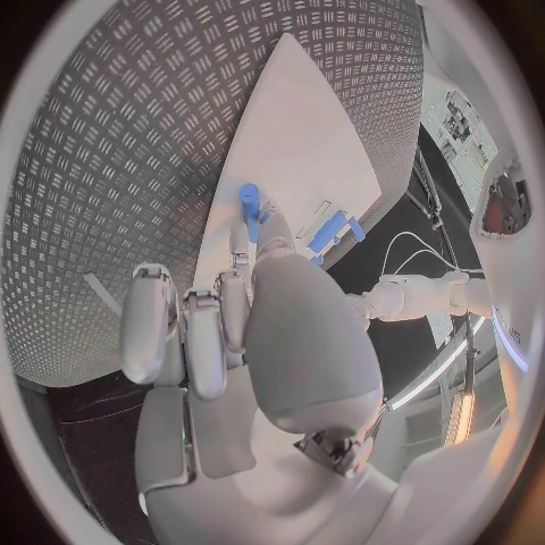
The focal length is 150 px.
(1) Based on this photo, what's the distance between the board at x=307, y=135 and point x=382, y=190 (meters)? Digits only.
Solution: 0.313
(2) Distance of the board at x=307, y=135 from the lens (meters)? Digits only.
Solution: 0.094
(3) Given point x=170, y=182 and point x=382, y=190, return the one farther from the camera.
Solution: point x=382, y=190
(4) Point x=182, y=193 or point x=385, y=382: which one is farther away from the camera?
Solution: point x=385, y=382
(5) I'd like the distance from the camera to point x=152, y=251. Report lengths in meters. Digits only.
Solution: 0.102
